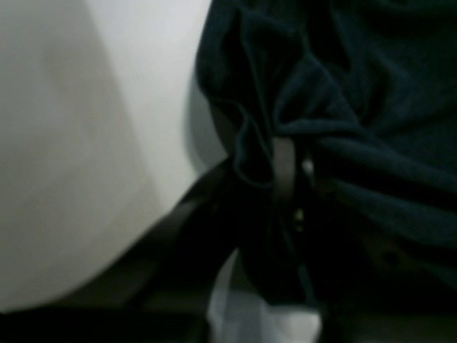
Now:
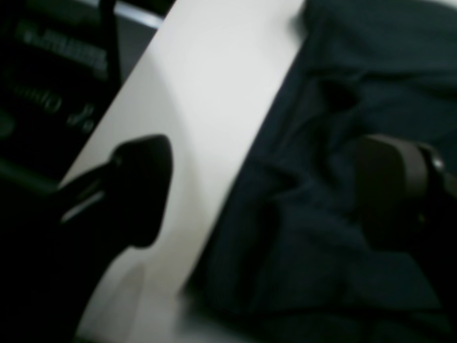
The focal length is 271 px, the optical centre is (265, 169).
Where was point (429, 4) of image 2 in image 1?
out of view
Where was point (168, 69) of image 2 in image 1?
out of view
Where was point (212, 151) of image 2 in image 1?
[140, 43]
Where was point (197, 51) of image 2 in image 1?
out of view
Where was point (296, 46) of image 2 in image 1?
out of view
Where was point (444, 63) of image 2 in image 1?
out of view
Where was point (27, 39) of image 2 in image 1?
out of view
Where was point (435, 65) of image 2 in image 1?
out of view
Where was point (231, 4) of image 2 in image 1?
out of view
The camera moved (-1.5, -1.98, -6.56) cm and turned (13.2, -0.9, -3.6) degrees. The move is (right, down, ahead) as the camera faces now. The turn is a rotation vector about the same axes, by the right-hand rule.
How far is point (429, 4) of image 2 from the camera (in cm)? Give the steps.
Same point in image 1: out of view, so can't triangulate
Depth by eye: about 26.3 cm
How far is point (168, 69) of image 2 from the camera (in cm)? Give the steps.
Same point in image 1: out of view, so can't triangulate
Depth by eye: about 22.9 cm
